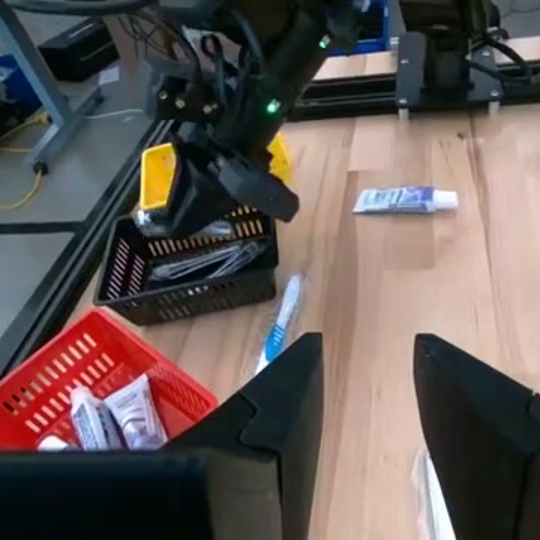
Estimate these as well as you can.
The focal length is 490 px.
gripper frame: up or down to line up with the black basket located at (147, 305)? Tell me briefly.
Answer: Move the gripper down.
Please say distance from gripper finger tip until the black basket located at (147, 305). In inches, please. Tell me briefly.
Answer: Around 13.1 inches to the black basket located at (147, 305).
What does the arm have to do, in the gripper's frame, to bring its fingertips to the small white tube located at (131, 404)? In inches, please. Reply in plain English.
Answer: 6.1 inches to the left, 6.2 inches down and 8.1 inches forward in the hand's frame.
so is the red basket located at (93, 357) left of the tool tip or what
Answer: Yes
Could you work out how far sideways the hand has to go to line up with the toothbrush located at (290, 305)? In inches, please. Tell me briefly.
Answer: Around 1.7 inches to the left.
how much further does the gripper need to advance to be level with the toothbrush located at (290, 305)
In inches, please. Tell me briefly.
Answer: 11.1 inches or so.
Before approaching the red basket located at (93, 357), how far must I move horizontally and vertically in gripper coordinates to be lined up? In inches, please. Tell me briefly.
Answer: Move 7.8 inches to the left and 5.5 inches down.
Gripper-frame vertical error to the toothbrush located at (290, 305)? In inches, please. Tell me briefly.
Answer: Move the gripper 4.3 inches down.
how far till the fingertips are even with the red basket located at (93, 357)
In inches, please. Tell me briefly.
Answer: The red basket located at (93, 357): 9.6 inches.
